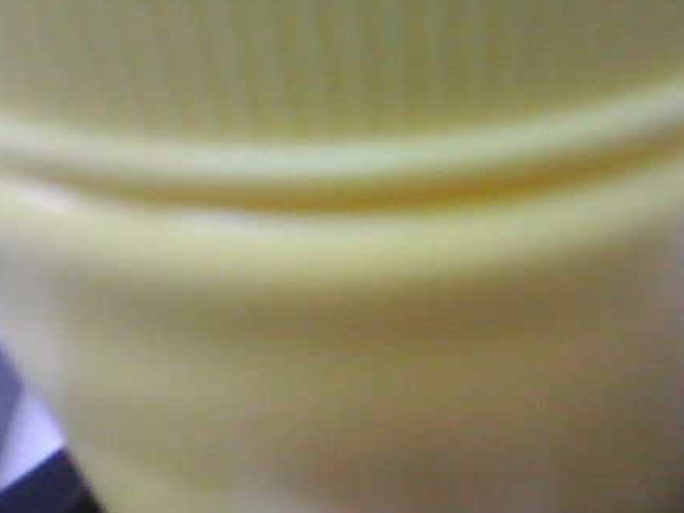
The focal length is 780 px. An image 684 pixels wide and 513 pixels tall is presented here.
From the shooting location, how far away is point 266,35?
0.042 metres

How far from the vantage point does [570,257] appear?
0.050m

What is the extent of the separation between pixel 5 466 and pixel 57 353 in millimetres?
155

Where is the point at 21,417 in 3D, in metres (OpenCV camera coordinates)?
(-0.077, 0.038, 0.198)

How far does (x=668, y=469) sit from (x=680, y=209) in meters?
0.022

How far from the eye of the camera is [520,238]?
48mm

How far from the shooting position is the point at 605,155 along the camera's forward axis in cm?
5.3

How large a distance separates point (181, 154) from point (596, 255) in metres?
0.028

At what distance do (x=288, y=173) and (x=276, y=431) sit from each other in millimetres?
15

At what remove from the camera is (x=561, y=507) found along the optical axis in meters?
0.072

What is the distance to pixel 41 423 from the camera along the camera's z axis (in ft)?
0.645

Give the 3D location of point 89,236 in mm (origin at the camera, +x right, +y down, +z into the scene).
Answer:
(-15, -1, 49)

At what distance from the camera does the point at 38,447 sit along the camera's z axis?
193 millimetres

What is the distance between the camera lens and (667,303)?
61 millimetres

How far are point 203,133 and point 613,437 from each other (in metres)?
0.033

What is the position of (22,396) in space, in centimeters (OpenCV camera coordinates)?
(-7.8, 3.4, 20.2)

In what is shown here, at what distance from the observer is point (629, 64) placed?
0.161 feet
